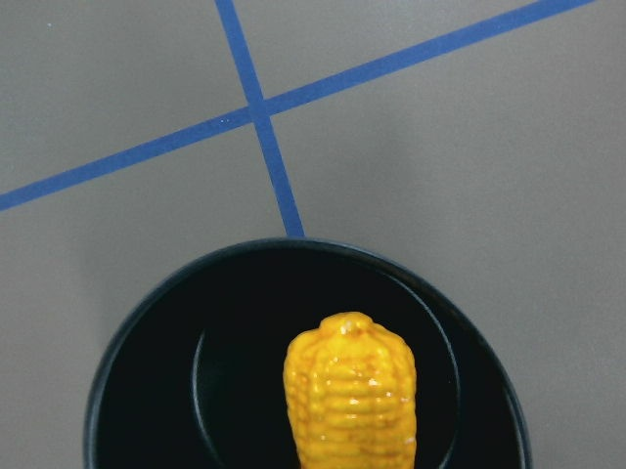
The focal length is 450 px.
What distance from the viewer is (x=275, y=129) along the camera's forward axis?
260 millimetres

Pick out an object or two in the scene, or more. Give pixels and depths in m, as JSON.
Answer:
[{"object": "pot", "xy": [196, 391], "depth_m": 0.250}, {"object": "corn", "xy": [350, 401], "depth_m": 0.167}]

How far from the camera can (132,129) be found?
27.3 cm

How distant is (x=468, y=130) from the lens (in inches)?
9.64

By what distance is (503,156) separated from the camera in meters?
0.242

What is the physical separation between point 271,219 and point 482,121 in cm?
12.8

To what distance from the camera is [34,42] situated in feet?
0.926

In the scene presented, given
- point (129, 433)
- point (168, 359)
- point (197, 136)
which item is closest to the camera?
point (129, 433)

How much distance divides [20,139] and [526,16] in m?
0.308

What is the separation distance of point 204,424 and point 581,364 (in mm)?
205

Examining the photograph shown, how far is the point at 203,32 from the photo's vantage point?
26.6cm

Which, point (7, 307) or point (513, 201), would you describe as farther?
point (7, 307)

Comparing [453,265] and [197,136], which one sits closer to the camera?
[453,265]

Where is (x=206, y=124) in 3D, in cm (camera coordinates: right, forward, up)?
(-6.3, 26.6, 6.4)

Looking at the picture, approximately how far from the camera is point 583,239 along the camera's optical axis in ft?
0.776

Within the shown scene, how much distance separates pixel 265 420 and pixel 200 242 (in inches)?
4.22

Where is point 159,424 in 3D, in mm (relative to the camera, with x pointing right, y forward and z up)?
(-77, 227, -97)

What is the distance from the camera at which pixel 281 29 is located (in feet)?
0.851
